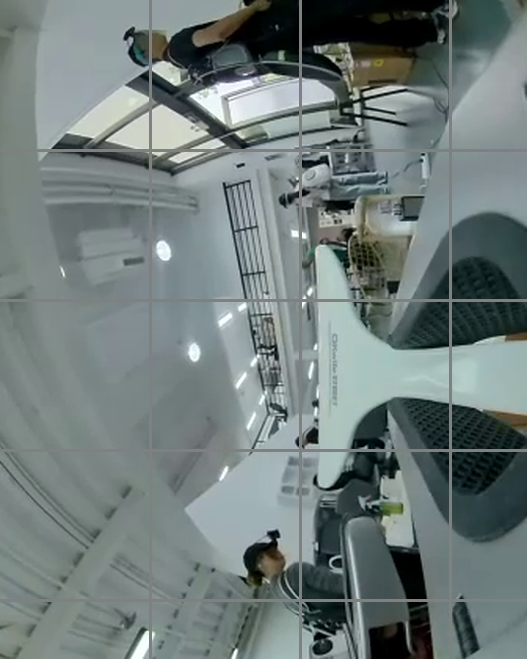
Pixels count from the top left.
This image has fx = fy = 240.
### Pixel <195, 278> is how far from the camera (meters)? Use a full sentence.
The distance from the camera to pixel <195, 278> is 7.24 meters.

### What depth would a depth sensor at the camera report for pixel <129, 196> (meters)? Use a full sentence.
The distance between the camera and pixel <129, 196> comes out to 4.30 meters.

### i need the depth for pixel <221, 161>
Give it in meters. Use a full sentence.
From where the picture was taken, pixel <221, 161> is about 5.04 meters away.

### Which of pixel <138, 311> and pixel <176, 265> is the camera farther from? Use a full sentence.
Measured from the camera, the farther of pixel <138, 311> and pixel <176, 265> is pixel <176, 265>.

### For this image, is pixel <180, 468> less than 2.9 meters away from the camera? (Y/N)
N

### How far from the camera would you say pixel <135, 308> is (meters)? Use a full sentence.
Relative to the camera, pixel <135, 308> sits at a depth of 5.47 meters.

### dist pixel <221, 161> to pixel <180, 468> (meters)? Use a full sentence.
The Euclidean distance from pixel <221, 161> to pixel <180, 468> measures 8.32 meters.

